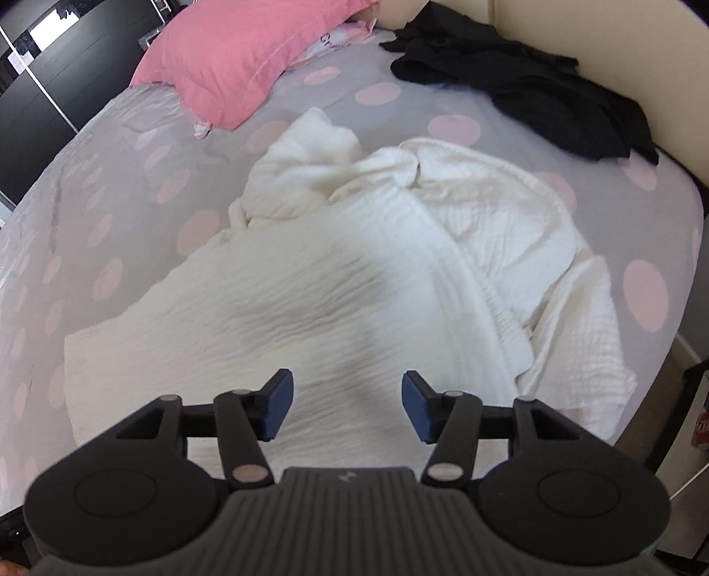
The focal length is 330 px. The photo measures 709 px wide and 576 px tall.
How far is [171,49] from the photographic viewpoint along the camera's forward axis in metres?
0.563

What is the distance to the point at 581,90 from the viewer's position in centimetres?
28.3

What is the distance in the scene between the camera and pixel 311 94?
49.1 cm

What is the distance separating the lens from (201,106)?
1.743ft

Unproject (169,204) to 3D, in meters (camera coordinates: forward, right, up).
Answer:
(0.446, -0.280, 0.145)

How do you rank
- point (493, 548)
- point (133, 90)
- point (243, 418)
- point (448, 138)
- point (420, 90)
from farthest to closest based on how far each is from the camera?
point (133, 90)
point (420, 90)
point (448, 138)
point (243, 418)
point (493, 548)

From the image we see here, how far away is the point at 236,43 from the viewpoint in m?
0.478

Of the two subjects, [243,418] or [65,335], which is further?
[65,335]

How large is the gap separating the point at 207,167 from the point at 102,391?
1.198 feet

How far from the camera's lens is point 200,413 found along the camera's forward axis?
0.084 metres

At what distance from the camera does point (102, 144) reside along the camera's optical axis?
2.322ft

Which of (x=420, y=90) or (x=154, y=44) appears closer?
(x=420, y=90)

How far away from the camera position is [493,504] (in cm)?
4.6

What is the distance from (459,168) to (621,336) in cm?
21.4

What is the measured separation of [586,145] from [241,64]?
58.6 centimetres

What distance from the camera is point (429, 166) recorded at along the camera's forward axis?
25.4cm

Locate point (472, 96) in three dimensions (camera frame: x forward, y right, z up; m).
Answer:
(0.400, 0.180, 0.297)

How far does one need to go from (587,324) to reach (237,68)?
0.658m

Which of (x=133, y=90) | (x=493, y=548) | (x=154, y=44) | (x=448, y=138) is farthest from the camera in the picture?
(x=133, y=90)

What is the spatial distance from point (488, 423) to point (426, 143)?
0.850 feet

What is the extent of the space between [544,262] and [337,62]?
0.574 meters

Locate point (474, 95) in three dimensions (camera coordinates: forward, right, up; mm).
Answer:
(400, 183, 299)

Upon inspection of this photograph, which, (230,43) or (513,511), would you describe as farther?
(230,43)
